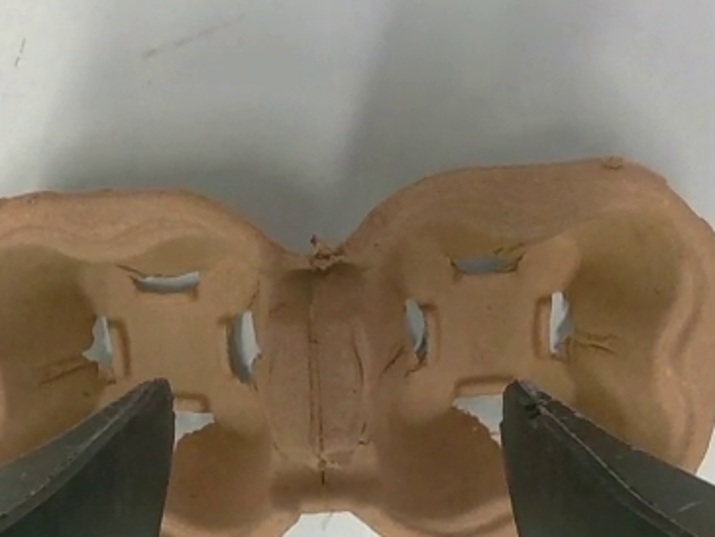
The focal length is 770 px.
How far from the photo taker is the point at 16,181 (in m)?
0.238

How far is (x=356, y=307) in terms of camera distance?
195 millimetres

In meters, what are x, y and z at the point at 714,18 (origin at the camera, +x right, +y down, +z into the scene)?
(0.103, -0.072, 0.226)

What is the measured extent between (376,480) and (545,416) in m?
0.094

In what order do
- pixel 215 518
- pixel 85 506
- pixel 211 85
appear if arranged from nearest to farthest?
pixel 85 506 → pixel 215 518 → pixel 211 85

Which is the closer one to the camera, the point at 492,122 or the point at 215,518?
the point at 215,518

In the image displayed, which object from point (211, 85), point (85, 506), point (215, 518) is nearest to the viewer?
point (85, 506)

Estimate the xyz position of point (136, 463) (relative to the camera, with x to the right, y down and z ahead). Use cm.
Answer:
(-3.6, 3.2, 12.2)

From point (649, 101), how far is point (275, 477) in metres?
0.154

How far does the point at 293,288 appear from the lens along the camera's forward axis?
0.196 m

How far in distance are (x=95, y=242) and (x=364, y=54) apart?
95mm

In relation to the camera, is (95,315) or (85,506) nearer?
(85,506)

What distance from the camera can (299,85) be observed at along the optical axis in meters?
0.231

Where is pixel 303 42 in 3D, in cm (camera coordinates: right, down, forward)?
(-1.6, -6.6, 22.9)

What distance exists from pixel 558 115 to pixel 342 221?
0.072m

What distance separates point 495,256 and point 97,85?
0.130 metres

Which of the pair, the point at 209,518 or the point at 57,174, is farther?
the point at 57,174

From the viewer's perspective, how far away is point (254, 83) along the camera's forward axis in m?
0.232

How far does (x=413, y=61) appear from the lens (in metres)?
0.230

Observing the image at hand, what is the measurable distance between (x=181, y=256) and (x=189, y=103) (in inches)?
2.01

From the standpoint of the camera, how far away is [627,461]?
10.1 cm

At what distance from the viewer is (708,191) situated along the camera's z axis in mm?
235

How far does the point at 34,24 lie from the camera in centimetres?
22.9
